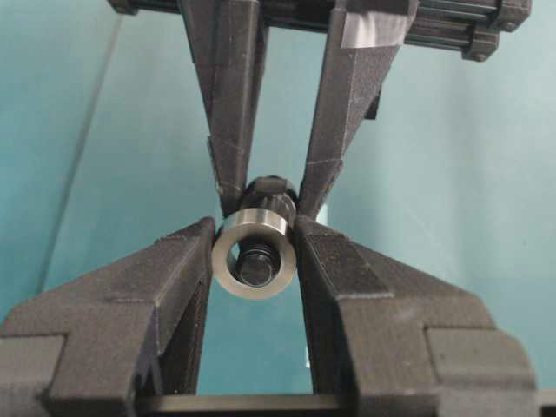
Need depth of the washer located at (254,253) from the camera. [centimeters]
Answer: The camera is 16.0 centimeters from the washer located at (254,253).
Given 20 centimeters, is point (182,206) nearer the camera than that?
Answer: no
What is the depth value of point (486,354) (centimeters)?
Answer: I'd say 7.2 centimeters.
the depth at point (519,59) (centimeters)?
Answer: 38.8 centimeters from the camera.
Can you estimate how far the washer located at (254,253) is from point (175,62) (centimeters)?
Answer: Estimated: 24.6 centimeters.
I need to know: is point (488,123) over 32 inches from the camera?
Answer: no
